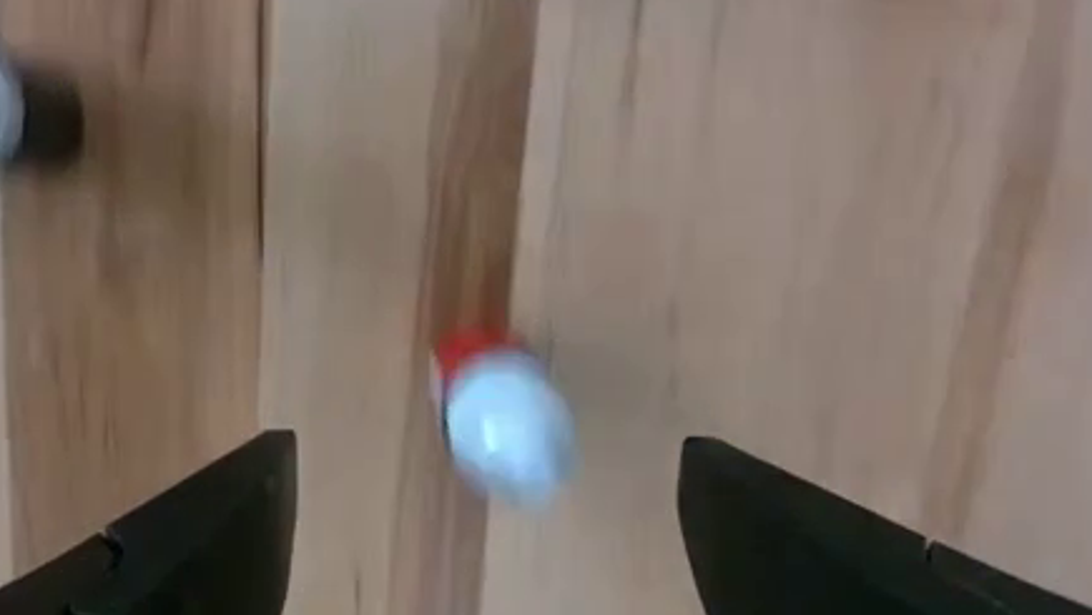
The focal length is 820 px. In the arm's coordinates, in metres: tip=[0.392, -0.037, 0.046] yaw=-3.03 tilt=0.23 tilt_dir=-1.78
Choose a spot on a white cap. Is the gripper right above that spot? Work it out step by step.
White cap: pixel (510, 427)
Spot straight below the gripper: (505, 477)
Offset right in the picture: about 0.000 m
Offset up in the picture: about 0.007 m
Picture right, in the arm's axes = (cos(yaw), sin(yaw)) = (cos(-3.03), sin(-3.03)) = (-0.994, -0.111)
Picture up, in the arm's axes = (-sin(yaw), cos(yaw)) = (0.111, -0.994)
Move = offset right * picture right + offset up * picture up = 0.000 * (-0.994, -0.111) + 0.007 * (0.111, -0.994) = (0.001, -0.007) m
Goal = tip + move = (0.392, -0.037) + (0.001, -0.007) = (0.393, -0.044) m
Distance to move = sqrt(0.001^2 + (-0.007)^2) = 0.007 m
Lined up (within 0.02 m)? 0.007 < 0.02, so yes
